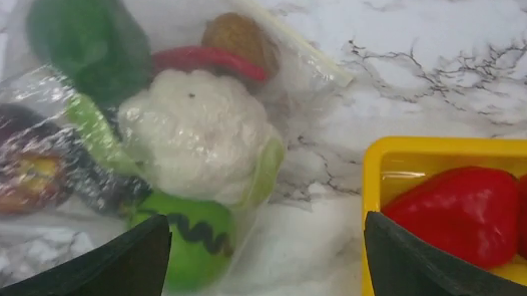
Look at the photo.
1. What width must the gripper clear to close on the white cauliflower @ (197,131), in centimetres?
9.2 cm.
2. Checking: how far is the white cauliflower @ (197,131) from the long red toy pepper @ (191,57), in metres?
0.068 m.
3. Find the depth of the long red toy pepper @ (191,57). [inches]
11.1 in.
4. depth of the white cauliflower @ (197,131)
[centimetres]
24.8 cm.
